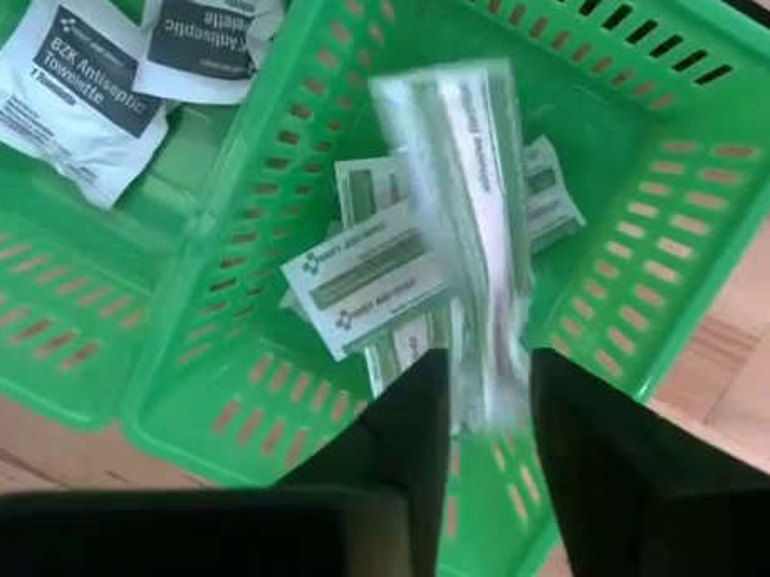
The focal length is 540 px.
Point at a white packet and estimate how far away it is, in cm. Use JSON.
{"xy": [49, 98], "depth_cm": 16.3}
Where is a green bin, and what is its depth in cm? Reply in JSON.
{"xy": [104, 314], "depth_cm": 16.3}
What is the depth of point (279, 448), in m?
0.150
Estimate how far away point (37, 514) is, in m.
0.035
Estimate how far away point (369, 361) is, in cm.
17.1
